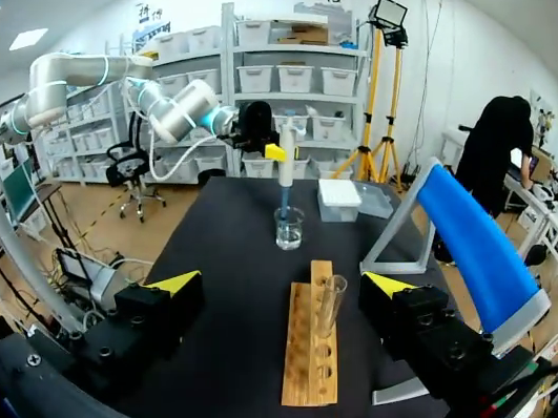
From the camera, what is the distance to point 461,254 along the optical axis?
190mm

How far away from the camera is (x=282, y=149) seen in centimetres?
39.1

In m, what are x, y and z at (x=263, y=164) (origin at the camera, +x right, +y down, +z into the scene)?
(-0.146, -0.410, 2.013)

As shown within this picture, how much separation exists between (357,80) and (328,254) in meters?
1.95

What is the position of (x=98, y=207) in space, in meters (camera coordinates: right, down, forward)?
(-2.095, 0.017, 1.943)

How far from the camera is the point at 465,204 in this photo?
205 millimetres

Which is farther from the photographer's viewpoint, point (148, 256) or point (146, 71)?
point (148, 256)

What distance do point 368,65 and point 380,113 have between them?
775 mm

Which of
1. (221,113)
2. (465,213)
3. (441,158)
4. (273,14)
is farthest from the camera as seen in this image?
(441,158)

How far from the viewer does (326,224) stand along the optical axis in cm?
59.1

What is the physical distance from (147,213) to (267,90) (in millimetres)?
1574

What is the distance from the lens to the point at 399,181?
83.60 inches

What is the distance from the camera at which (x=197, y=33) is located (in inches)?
53.22

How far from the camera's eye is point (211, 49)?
1.43 meters

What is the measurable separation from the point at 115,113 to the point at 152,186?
979mm

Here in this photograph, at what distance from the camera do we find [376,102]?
6.429 feet

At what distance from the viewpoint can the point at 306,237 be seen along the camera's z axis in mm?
550

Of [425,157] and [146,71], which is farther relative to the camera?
[425,157]

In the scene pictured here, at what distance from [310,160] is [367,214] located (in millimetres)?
1638

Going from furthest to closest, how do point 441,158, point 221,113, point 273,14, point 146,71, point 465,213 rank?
1. point 441,158
2. point 273,14
3. point 146,71
4. point 221,113
5. point 465,213

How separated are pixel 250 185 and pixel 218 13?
2.17 meters

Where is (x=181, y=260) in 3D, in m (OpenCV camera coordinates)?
(-0.230, 0.124, 0.478)

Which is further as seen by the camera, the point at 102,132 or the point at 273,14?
the point at 102,132
